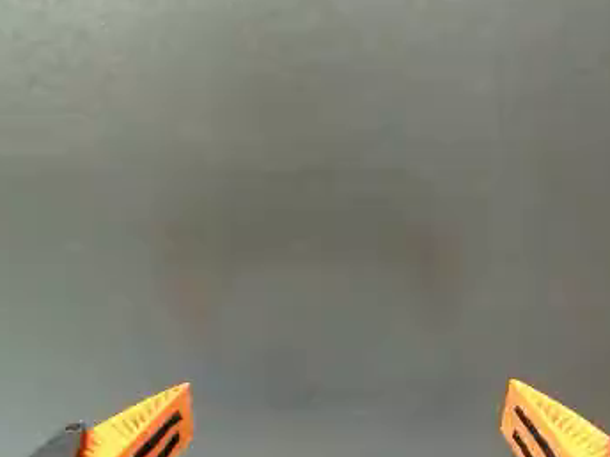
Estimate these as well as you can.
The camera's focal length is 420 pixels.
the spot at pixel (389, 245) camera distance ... 26.0 cm
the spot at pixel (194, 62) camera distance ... 23.1 cm
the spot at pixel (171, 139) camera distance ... 23.9 cm
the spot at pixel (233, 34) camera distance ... 23.1 cm
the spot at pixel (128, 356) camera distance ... 26.4 cm
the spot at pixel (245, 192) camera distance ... 24.6 cm
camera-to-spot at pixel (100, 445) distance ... 13.0 cm
